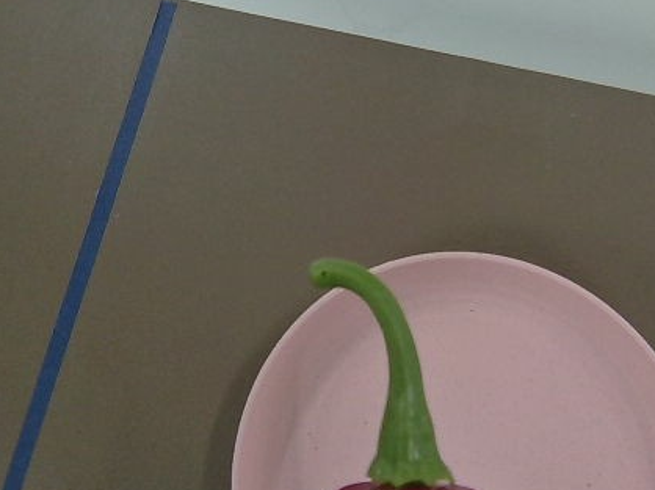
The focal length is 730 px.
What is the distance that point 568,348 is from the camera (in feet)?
1.053

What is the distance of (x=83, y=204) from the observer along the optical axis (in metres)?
0.396

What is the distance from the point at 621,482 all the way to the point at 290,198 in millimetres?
202

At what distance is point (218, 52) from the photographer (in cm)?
38.9

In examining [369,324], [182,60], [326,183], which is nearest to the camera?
[369,324]

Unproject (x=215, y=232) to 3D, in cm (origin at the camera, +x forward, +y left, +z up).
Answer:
(37.8, 5.7, 0.7)

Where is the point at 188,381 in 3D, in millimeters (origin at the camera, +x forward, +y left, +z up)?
(371, 69, -68)

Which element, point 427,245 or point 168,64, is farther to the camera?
point 168,64

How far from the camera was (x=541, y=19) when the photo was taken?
45.0cm

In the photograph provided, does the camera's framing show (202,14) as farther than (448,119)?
Yes

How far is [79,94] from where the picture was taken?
0.404 meters

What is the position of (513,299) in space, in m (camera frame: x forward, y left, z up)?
(0.325, -0.084, -0.025)

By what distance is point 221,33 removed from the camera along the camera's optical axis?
0.390 m

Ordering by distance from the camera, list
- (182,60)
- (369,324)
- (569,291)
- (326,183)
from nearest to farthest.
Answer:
(569,291)
(369,324)
(326,183)
(182,60)

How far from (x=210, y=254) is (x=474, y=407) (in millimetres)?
151

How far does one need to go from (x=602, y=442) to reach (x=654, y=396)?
33mm

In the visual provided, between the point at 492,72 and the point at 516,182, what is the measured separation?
57 mm

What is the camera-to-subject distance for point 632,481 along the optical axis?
0.314 metres

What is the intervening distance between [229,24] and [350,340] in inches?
7.14

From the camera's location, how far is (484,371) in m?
0.334

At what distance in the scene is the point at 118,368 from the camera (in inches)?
14.98

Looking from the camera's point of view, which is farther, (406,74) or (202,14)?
(202,14)

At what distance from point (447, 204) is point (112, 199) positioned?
17.7 centimetres
